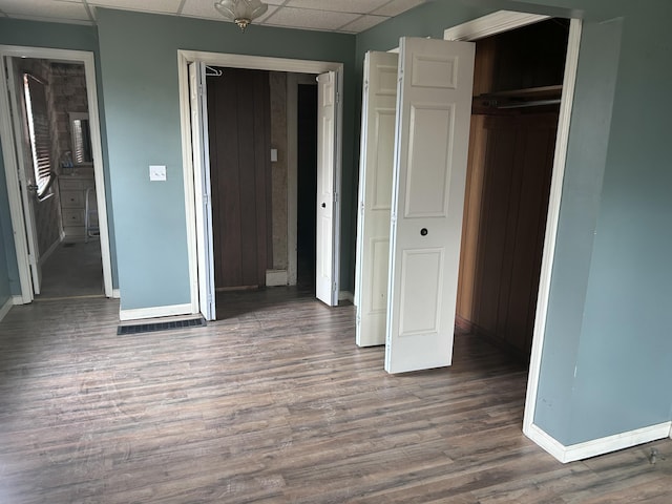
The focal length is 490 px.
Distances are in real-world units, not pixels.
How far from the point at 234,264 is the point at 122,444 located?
2.87 meters

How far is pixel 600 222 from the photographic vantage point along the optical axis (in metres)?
2.27

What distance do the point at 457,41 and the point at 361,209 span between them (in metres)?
1.32

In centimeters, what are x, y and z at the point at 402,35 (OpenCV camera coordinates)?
(53, -173, 391)

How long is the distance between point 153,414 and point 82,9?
3.19 metres

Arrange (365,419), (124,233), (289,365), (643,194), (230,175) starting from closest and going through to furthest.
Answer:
(643,194)
(365,419)
(289,365)
(124,233)
(230,175)

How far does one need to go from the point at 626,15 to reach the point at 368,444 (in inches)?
93.9

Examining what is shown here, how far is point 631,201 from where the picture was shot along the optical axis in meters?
2.32

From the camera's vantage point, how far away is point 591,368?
2473mm

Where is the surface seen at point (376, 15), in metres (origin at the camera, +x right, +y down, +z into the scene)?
(0.32, -1.88, 3.89)

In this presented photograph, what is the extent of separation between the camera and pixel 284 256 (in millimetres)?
5566

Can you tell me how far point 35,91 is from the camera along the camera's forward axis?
665 cm

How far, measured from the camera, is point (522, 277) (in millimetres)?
3664

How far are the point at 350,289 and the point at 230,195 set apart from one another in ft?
5.26

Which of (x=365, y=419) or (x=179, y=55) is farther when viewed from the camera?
(x=179, y=55)

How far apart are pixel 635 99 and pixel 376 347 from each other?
2477mm

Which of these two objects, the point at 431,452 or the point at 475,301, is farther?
the point at 475,301

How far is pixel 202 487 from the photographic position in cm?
230

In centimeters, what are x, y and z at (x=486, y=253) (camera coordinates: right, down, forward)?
(124, 1, 404)

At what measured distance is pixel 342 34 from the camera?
15.0 feet

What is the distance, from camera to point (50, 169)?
7453 millimetres

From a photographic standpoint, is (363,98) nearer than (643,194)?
No

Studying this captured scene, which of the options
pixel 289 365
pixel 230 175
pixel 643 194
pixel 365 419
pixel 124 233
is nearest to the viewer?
pixel 643 194
